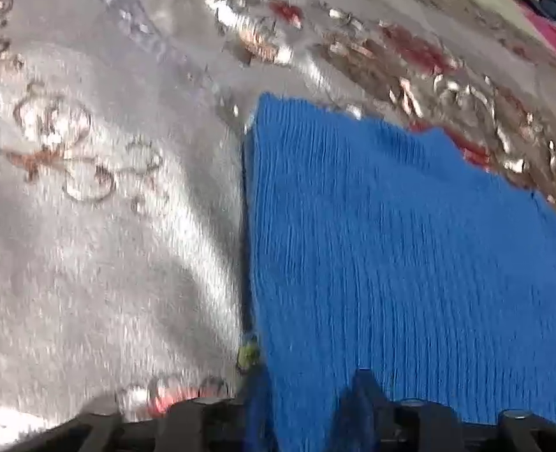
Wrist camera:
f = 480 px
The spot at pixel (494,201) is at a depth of 296mm.
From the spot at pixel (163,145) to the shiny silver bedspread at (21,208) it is 75mm.
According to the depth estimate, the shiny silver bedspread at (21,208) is 165mm from the camera.
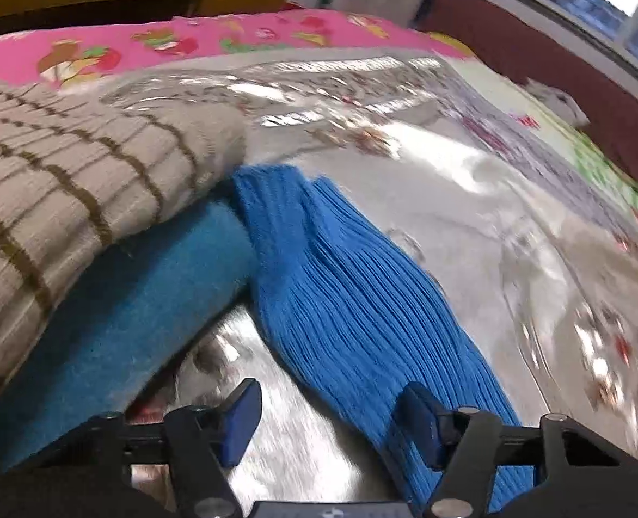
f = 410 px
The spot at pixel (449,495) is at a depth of 60mm.
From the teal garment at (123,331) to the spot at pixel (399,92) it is 482mm.
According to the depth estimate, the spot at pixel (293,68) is 440mm from the camera.
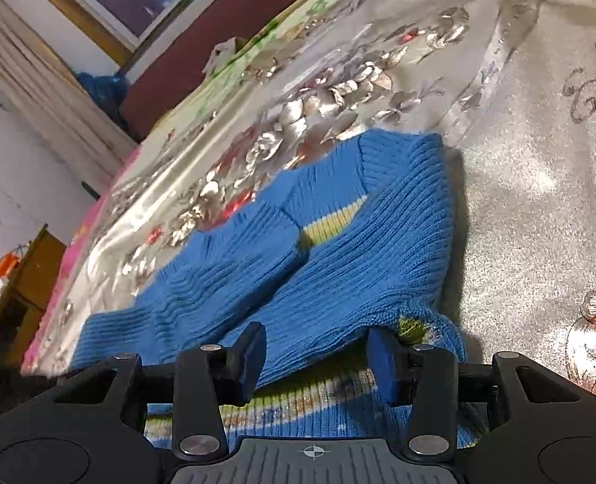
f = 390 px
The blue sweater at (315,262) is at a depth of 213mm.
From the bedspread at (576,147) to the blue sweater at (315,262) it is 148mm.
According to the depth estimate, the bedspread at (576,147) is 143mm from the camera.
